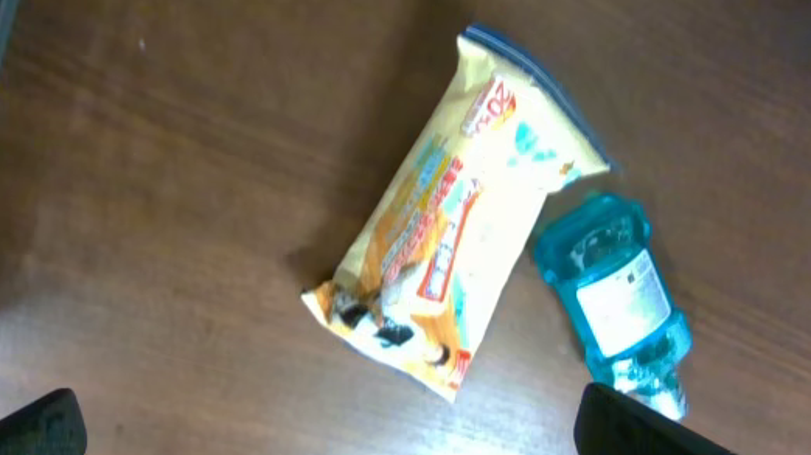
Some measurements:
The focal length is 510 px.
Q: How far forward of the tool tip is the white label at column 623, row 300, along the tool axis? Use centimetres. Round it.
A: 22 centimetres
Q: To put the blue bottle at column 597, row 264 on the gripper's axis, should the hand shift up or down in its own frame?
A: down
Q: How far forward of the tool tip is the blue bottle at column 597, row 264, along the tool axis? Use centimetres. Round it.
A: 22 centimetres
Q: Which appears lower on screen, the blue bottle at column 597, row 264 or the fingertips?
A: the fingertips
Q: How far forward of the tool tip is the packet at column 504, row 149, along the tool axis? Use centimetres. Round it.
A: 22 centimetres
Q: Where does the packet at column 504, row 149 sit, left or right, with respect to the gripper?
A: right
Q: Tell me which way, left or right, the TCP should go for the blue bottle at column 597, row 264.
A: right
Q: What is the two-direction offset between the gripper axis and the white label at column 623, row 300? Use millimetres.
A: 198 millimetres right / 117 millimetres down
